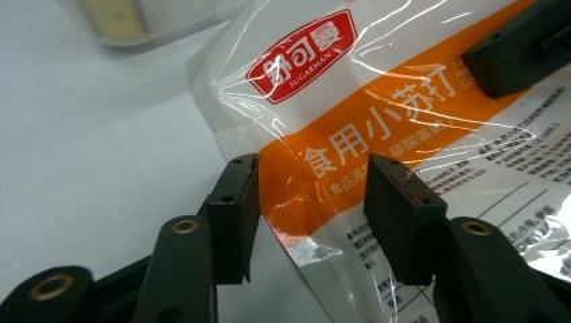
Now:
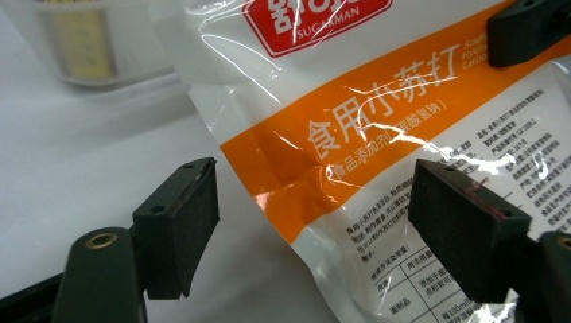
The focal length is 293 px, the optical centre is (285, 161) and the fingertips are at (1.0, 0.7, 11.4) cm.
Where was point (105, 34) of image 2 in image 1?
out of view
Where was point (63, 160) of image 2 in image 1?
[98, 129]
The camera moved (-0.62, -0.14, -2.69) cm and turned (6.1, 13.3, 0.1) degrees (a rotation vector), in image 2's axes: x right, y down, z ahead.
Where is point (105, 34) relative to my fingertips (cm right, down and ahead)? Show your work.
Same point in image 1: out of view, so can't triangulate
Depth: about 12.2 cm
Right of the camera: about -7.6 cm
Down from the camera: about -5.4 cm
From the fingertips = (right, down, depth) - fingertips = (-7.6, -5.4, 12.2) - (1.0, 0.7, 11.4) = (-8.6, -6.1, 0.8) cm
Would closing now pinch that exact spot? no
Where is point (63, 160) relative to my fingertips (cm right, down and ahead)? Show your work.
Same point in image 1: (98, 129)
Lens distortion: small
With the camera's turn undone = (98, 129) rotated by (-6.1, -13.3, -0.1) degrees = (-15, 158)
Shift in x = -15 - 63 = -78 px
Pixels from centre = -15 - 285 = -300 px
Depth = (focal length * move right - pixels from centre * move ahead) / shift = (293 * (-0.62) - (-300) * (-2.69)) / (-78) = (-181.66 - 807) / (-78) = -988.66 / (-78) = 12.7 cm
Right of the camera = (x - centre x) * depth / focal length = (63 - 285) * 12.7 / 293 = -9.6 cm
Down from the camera = (y - centre y) * depth / focal length = (160 - 161) * 12.7 / 293 = 0.0 cm
From the fingertips = (right, down, depth) - fingertips = (-9.6, 0.0, 12.7) - (1.0, 0.7, 11.4) = (-10.6, -0.7, 1.3) cm
Would closing now pinch that exact spot? no
